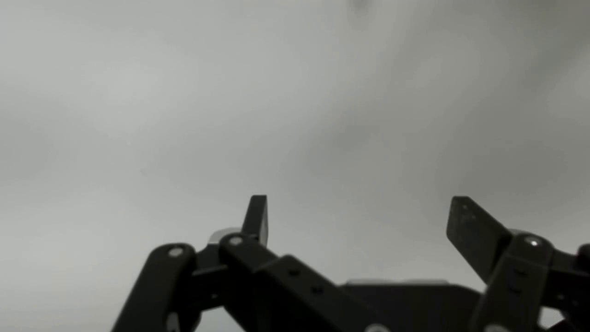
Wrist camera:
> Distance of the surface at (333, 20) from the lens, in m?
approximately 0.211 meters
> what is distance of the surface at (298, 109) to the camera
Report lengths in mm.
approximately 245 millimeters
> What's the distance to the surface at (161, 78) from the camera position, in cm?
approximately 24.0 centimeters
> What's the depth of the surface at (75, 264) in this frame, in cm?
approximately 35.7 centimeters
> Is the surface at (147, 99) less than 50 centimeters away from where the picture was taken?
yes
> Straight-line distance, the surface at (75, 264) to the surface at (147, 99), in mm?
approximately 223 millimeters
